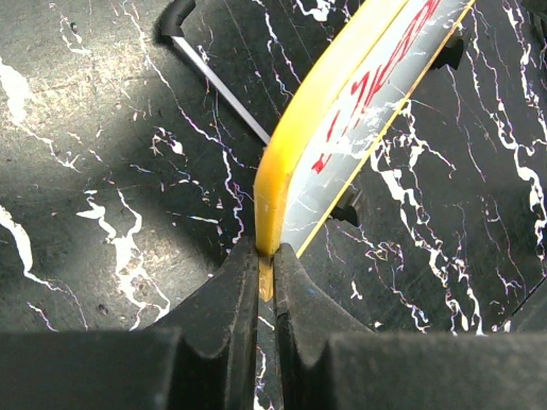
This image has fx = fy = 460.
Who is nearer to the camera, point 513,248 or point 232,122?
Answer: Point 232,122 sits closer.
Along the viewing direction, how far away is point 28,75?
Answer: Point 28,75 sits about 22 cm away.
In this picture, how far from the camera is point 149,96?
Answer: Roughly 25 cm from the viewpoint.
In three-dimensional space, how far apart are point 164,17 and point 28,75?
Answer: I get 8 cm.
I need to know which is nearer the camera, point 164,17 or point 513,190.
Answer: Point 164,17 is nearer.
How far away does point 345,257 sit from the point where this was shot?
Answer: Estimated at 32 cm.
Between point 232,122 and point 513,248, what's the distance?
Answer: About 30 cm.
